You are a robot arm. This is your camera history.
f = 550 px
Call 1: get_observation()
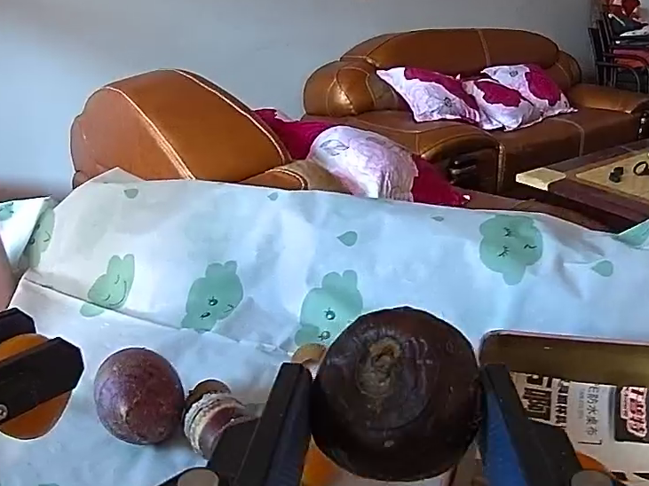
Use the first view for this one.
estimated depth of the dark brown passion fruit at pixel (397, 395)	10.5 cm
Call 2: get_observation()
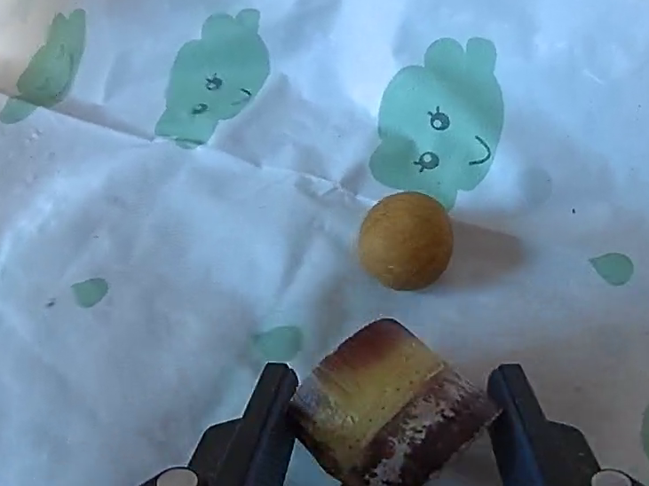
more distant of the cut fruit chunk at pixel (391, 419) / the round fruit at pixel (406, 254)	the round fruit
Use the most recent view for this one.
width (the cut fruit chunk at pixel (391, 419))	3.0 cm
